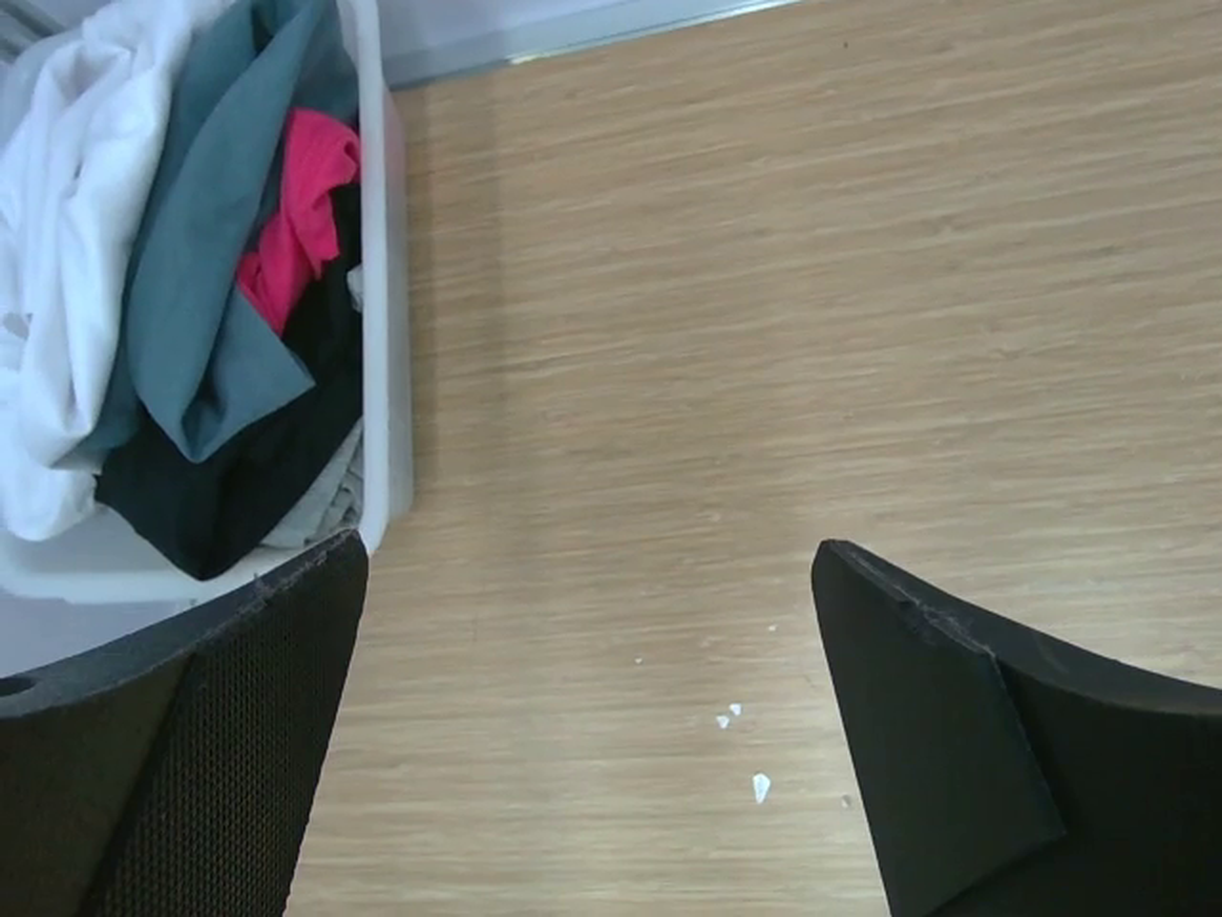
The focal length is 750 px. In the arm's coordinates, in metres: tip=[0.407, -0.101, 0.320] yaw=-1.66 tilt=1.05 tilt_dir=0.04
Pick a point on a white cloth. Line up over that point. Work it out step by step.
White cloth: at (79, 161)
Going straight down, the gripper lands at: (709, 572)
Error right in the image ≈ -0.304 m
Error up in the image ≈ 0.206 m
Image right, in the arm's axes = (cos(yaw), sin(yaw)) = (cos(-1.66), sin(-1.66)) = (-0.089, -0.996)
Image up, in the arm's axes = (-sin(yaw), cos(yaw)) = (0.996, -0.089)
Move = error right × image right + error up × image up = -0.304 × (-0.089, -0.996) + 0.206 × (0.996, -0.089) = (0.232, 0.284) m
Goal = tip + move = (0.407, -0.101) + (0.232, 0.284) = (0.639, 0.183) m
Length of the move = √(0.232² + 0.284²) = 0.367 m
Lined up before the move (within 0.02 m)? 0.367 ≥ 0.02, so no
